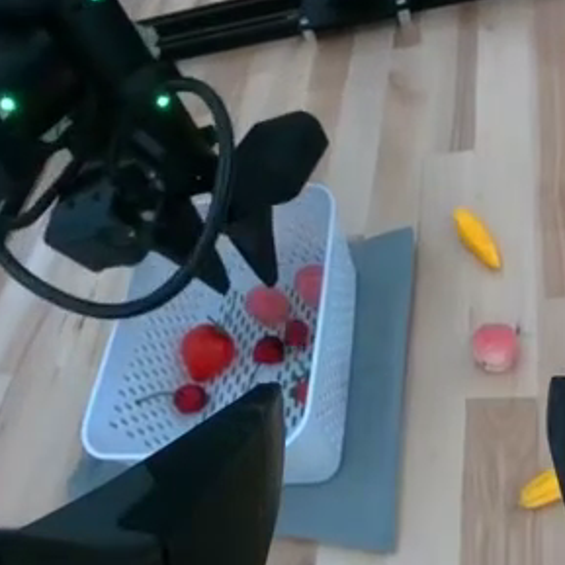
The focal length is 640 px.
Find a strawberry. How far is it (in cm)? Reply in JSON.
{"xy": [206, 348], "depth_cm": 45.8}
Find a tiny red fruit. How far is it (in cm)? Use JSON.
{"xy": [188, 395], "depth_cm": 45.2}
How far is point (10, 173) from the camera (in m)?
0.274
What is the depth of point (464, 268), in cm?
47.1
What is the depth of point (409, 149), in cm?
55.9
